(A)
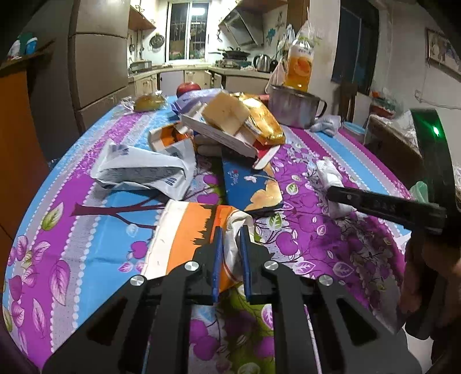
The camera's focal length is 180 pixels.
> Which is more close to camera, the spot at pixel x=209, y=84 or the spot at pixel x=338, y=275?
spot at pixel x=338, y=275
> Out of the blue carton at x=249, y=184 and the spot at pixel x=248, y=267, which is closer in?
spot at pixel x=248, y=267
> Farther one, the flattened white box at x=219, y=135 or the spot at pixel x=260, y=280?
flattened white box at x=219, y=135
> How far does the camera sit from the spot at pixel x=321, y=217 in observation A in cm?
19.0
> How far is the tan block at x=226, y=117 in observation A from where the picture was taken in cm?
18.8
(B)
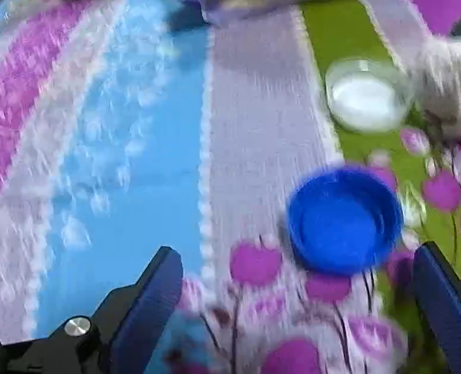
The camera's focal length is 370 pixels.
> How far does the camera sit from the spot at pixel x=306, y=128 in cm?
15.8
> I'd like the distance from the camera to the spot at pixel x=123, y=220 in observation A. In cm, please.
16.2
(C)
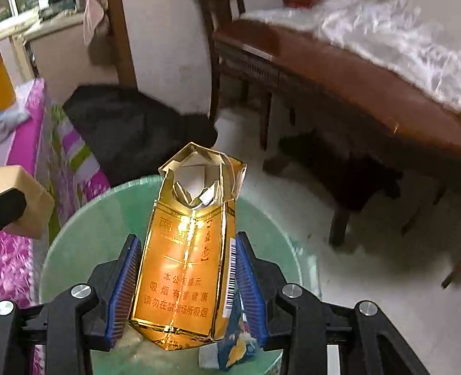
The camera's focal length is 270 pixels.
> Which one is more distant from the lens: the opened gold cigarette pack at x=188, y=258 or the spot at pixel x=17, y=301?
spot at pixel x=17, y=301
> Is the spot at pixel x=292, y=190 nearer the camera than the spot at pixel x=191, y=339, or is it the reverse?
spot at pixel x=191, y=339
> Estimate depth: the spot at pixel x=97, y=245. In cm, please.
28.7
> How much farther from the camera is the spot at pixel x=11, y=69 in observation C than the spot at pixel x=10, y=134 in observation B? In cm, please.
179.7
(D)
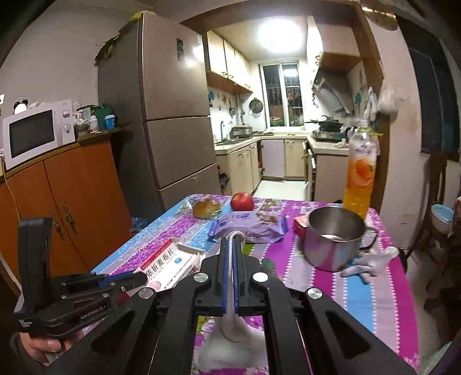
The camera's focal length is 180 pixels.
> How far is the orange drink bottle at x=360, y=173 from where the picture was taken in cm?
35.7
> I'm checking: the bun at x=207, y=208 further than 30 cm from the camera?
yep
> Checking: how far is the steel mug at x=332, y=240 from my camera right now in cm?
28.3
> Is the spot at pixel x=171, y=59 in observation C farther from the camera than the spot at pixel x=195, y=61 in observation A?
nope
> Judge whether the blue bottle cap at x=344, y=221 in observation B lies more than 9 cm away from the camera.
yep
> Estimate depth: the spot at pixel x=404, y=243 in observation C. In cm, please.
102.8
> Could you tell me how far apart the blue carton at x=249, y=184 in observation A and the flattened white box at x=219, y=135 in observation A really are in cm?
6.7
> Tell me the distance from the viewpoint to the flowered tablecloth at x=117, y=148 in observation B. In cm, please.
17.0
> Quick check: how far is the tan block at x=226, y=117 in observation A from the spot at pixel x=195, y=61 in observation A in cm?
343.2
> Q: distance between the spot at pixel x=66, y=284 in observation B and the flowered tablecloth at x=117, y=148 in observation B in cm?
6.9
